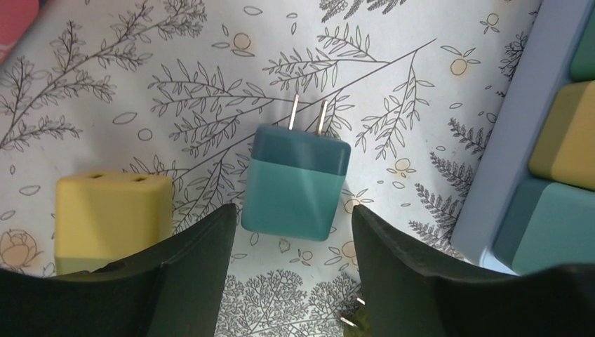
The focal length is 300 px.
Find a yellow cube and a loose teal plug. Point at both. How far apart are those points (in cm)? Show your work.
Yellow cube: at (112, 210), depth ≈ 12.0 cm
Loose teal plug: at (295, 179), depth ≈ 12.5 cm
Gap across the image ≈ 7.4 cm
Depth gap = 12.5 − 12.0 = 0.5 cm
Total distance = √(gap across the image² + depth gap²) = √(7.4² + 0.5²) = 7.4 cm
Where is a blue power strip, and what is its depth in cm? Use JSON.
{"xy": [502, 140], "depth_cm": 14.8}
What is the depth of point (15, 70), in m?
0.129
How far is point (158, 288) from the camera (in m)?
0.068
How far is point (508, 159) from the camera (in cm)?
14.1
